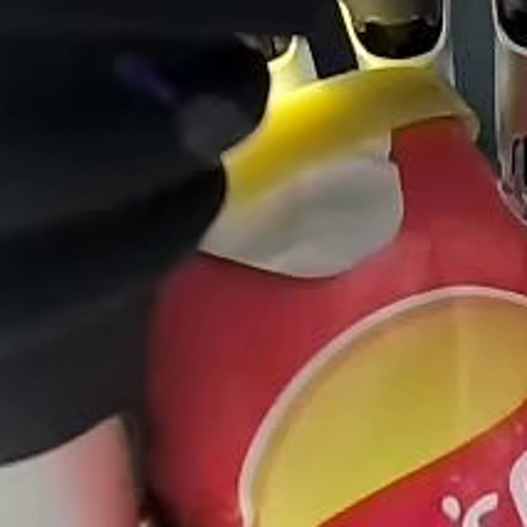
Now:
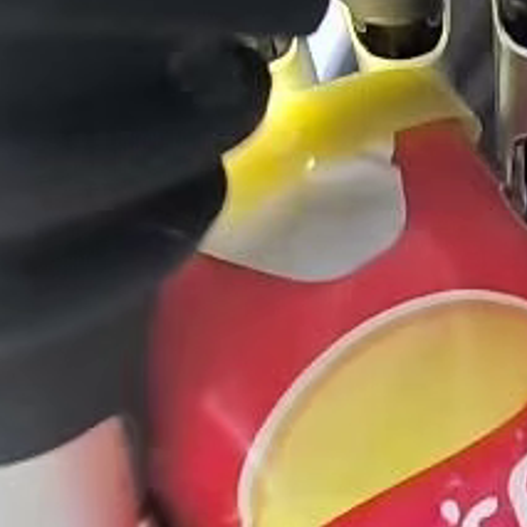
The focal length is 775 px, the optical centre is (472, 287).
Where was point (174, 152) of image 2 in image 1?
on the gripper
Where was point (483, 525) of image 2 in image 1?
moved
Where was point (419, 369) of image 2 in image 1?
moved
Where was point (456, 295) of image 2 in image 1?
moved
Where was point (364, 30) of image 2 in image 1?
on the gripper
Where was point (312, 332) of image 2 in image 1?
moved
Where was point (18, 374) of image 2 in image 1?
on the gripper
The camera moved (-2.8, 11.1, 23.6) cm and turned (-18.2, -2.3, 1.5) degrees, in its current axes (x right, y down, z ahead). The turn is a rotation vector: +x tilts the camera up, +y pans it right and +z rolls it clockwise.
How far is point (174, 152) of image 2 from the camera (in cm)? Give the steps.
Match in image 1: it moves with the camera, so can't triangulate
Depth ~ 5.8 cm
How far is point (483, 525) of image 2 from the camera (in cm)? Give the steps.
Match in image 1: it moved, so can't triangulate
Depth ~ 8.1 cm
